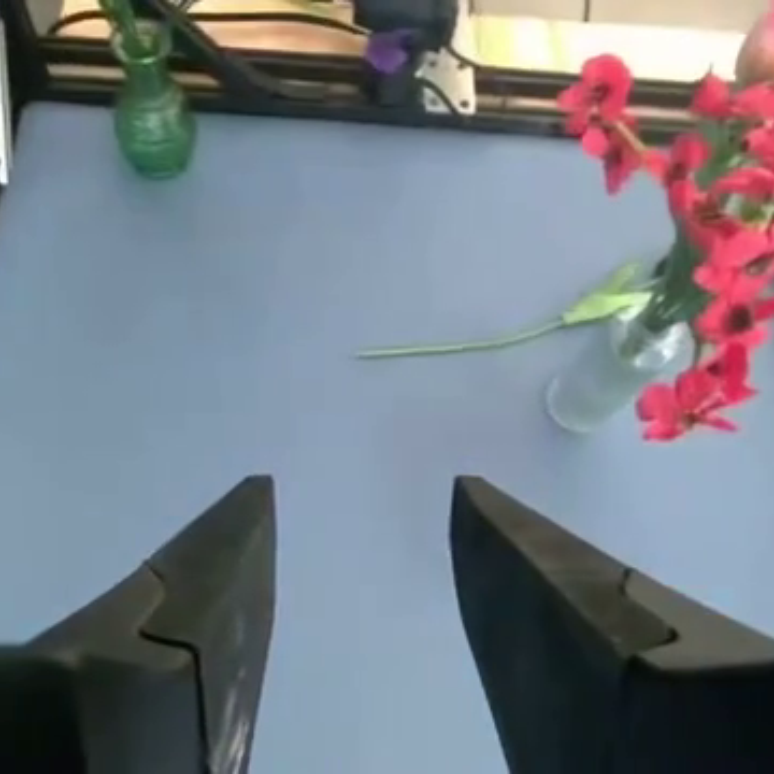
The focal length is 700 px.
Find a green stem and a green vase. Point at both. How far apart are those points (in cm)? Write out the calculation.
Green stem: at (545, 330), depth ≈ 60.0 cm
Green vase: at (153, 119), depth ≈ 59.4 cm
Offset in the image plane ≈ 38.3 cm
Depth offset = 60.0 − 59.4 = 0.6 cm
Total distance = √(offset in the image plane² + depth offset²) = √(38.3² + 0.6²) = 38.3 cm
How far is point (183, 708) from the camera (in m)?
0.05
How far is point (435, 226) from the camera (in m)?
0.65
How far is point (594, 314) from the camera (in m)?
0.60
